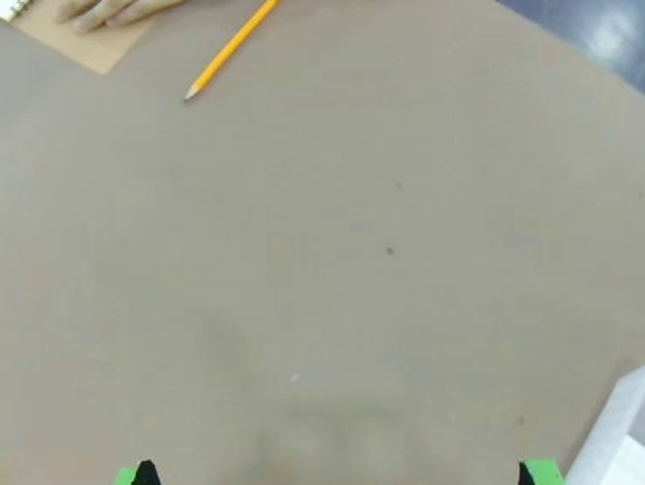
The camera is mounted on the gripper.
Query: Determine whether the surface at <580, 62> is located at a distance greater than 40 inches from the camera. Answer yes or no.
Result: No
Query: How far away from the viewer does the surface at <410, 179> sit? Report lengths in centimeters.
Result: 46.6 centimeters
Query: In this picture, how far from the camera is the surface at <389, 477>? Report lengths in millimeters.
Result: 398 millimeters
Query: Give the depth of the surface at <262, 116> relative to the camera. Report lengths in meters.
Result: 0.485 meters
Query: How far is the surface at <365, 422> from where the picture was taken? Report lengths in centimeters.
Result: 41.0 centimeters
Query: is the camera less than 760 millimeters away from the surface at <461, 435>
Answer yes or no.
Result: Yes
